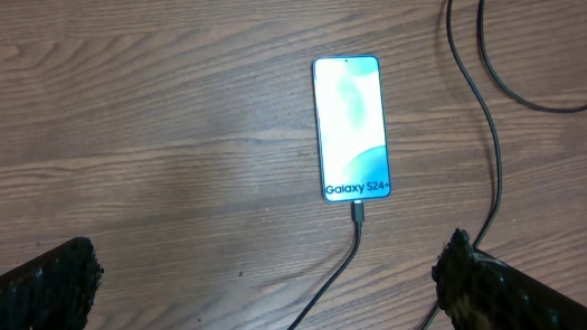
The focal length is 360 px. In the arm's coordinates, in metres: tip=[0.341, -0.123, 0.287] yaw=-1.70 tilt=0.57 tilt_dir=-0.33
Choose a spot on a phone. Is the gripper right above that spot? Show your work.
Phone: pixel (347, 75)
Spot straight below the gripper: (238, 191)
Error right in the picture ≈ 0.117 m
Error up in the picture ≈ 0.127 m
Picture right, in the arm's axes = (cos(yaw), sin(yaw)) = (cos(-1.70), sin(-1.70)) = (-0.129, -0.992)
Picture up, in the arm's axes = (-sin(yaw), cos(yaw)) = (0.992, -0.129)
Move = error right · picture right + error up · picture up = 0.117 · (-0.129, -0.992) + 0.127 · (0.992, -0.129) = (0.111, -0.132) m
New position = tip + move = (0.341, -0.123) + (0.111, -0.132) = (0.452, -0.255) m
Length of the move = √(0.111² + (-0.132)²) = 0.172 m
Lined up (within 0.02 m)? 0.172 ≥ 0.02, so no
